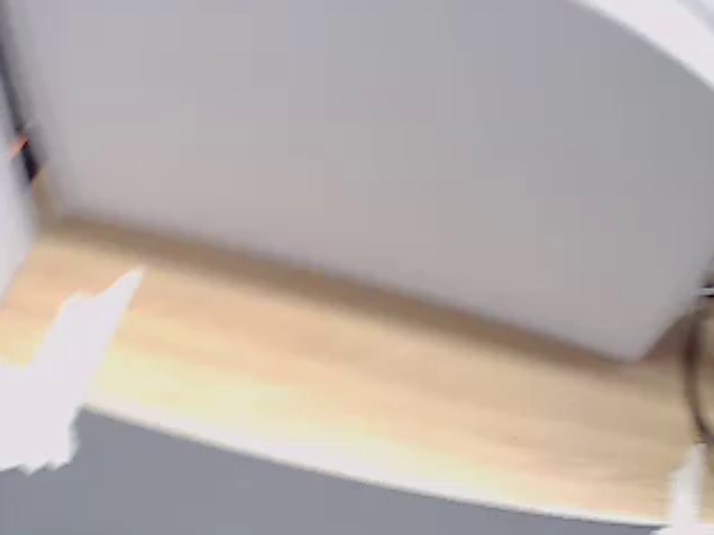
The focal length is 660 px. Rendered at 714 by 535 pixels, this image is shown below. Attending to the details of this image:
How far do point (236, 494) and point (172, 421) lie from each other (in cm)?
4.5

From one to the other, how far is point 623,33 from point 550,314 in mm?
174

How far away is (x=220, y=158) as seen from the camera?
0.274m

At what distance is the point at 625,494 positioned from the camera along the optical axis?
0.278 metres

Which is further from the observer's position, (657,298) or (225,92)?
(657,298)

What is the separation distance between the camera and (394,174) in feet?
0.852

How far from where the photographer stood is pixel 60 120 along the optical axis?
0.882 ft

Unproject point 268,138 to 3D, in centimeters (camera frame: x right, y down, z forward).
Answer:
(-3.4, -5.2, 25.7)

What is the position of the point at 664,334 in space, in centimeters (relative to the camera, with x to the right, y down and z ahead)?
(20.3, 3.4, 34.0)

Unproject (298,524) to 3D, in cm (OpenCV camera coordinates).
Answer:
(-2.2, 10.8, 25.7)

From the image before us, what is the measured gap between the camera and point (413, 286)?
0.320 metres

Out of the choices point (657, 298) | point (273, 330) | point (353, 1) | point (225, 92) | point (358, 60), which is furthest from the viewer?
point (273, 330)

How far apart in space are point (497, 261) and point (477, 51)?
11.6 cm

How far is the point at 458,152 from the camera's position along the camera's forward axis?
0.239 meters

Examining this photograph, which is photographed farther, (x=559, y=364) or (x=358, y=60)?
(x=559, y=364)

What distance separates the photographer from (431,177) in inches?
10.02

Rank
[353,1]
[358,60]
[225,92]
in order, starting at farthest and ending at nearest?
[225,92] > [358,60] > [353,1]

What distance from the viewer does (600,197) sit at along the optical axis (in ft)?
0.768

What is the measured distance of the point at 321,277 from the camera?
33.0 cm

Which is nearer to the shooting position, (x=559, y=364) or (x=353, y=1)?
(x=353, y=1)

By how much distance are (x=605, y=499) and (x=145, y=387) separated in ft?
0.787

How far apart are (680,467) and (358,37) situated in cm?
28.3

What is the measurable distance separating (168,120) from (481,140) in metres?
0.129
